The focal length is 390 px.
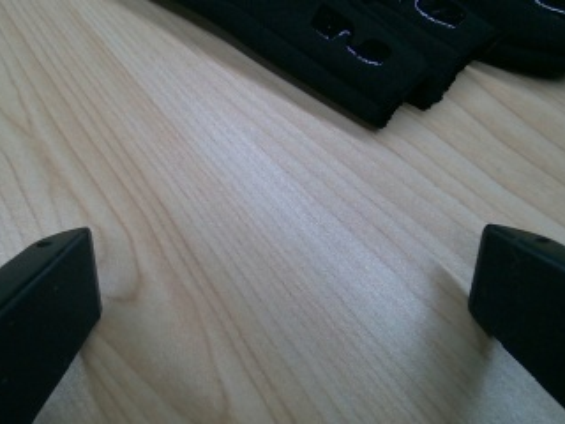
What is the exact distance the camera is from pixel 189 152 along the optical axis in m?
0.115

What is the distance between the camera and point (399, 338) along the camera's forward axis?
0.096 meters

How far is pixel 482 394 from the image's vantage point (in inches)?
3.62

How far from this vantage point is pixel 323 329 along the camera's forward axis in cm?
9.5

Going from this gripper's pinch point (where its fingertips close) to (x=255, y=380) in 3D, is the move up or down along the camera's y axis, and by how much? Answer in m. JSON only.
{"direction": "down", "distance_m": 0.033}

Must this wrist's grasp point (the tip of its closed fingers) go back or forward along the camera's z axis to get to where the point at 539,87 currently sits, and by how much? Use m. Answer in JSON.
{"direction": "forward", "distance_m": 0.025}

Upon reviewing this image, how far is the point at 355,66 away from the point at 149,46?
7.4 centimetres

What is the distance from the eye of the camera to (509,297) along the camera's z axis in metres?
0.079

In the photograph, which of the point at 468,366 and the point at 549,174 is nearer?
the point at 468,366

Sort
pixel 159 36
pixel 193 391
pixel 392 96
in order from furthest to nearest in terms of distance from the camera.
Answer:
pixel 159 36 > pixel 392 96 > pixel 193 391

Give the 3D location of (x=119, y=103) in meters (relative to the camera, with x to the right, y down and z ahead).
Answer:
(-0.054, -0.036, 0.122)

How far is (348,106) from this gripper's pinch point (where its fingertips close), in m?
0.045

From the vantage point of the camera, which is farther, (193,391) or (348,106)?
(348,106)

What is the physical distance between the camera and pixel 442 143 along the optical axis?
0.405 ft

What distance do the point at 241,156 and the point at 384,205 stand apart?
0.145 ft

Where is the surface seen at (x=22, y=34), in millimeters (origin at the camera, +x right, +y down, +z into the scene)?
(-96, -66, 133)

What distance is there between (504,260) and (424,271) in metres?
0.026

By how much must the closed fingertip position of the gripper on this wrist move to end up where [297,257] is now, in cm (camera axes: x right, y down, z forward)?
(0.5, 0.6, -1.0)

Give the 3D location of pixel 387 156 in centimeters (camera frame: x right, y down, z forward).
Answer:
(3.2, -1.7, 12.0)

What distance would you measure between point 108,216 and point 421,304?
0.283 feet

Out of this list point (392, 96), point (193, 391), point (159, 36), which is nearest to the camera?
point (193, 391)

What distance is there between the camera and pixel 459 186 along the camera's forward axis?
0.383 ft

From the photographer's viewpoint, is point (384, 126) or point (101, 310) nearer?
point (101, 310)

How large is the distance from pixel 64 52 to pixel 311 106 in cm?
9.0

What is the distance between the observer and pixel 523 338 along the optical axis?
0.076 metres

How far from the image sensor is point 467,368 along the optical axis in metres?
0.094
